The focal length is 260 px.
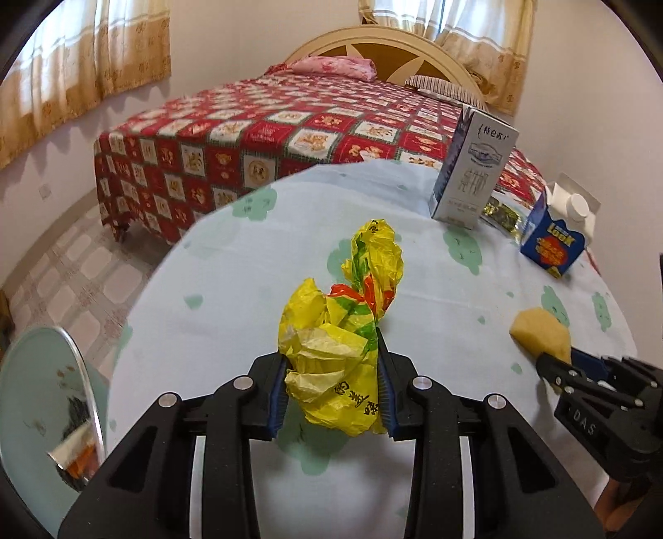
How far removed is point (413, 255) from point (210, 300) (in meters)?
0.167

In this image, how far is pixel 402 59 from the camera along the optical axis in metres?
1.523

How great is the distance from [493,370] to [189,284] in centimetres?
22.4

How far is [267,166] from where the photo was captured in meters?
0.447

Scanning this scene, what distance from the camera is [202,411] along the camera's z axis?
0.066 m

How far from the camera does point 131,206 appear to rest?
0.740m

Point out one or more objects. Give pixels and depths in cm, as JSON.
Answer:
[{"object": "crumpled yellow plastic bag", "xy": [339, 348], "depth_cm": 8.3}, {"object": "pale green-patterned tablecloth", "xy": [232, 316], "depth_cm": 15.0}]

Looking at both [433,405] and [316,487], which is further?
[316,487]

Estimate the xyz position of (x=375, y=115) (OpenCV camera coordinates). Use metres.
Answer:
(0.106, -0.378, 0.529)

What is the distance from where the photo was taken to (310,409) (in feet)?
0.280

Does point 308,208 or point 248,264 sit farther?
point 308,208

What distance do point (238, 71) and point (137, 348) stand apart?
299.6 cm

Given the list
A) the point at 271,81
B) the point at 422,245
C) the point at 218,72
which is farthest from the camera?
the point at 218,72

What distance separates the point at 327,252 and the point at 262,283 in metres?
0.060

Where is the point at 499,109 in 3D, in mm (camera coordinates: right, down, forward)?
(1439, -1399, 1503)

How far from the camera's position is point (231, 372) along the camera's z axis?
0.127 metres

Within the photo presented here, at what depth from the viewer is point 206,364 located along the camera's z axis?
0.416 feet

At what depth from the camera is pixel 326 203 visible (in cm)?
23.8
